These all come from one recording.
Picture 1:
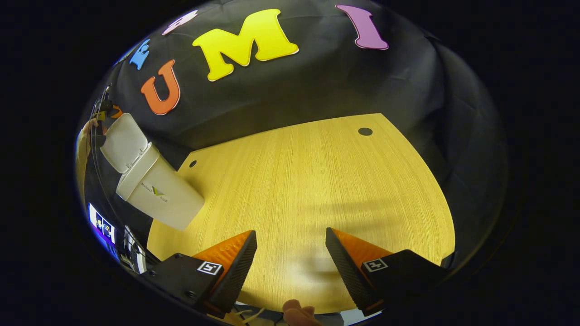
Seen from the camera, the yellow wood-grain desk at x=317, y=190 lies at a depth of 38 cm.
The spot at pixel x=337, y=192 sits 36 cm from the camera.
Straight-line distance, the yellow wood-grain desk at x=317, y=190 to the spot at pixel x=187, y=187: 41 cm.
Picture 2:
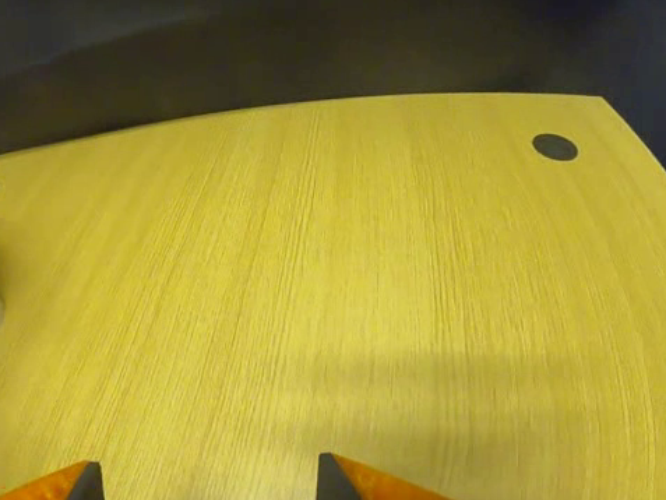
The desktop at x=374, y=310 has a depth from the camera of 36 cm.
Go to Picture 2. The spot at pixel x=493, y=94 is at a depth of 59 cm.
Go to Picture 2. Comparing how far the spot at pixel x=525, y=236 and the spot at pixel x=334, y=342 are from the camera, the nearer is the spot at pixel x=334, y=342.
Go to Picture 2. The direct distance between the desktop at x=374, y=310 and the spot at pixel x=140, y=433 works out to 22 cm.
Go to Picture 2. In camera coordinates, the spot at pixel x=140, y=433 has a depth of 29 cm.
